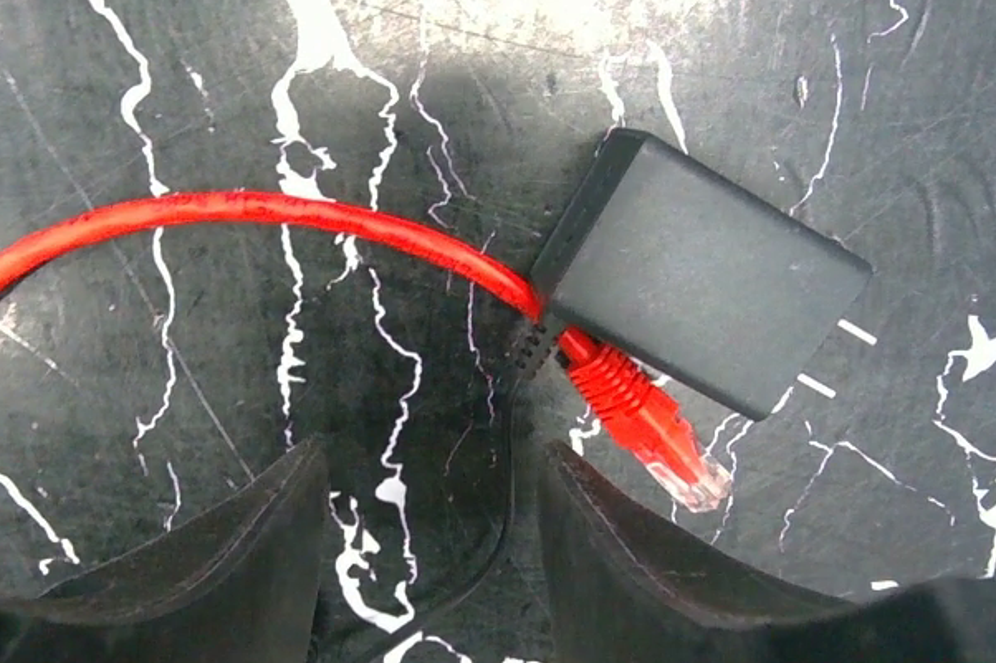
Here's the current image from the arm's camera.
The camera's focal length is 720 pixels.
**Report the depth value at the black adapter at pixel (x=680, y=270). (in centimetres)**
12.4 centimetres, roughly.

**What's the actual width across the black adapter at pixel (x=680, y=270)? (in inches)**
1.3 inches or so.

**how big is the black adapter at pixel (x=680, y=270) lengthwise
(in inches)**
I make the black adapter at pixel (x=680, y=270) about 2.0 inches.

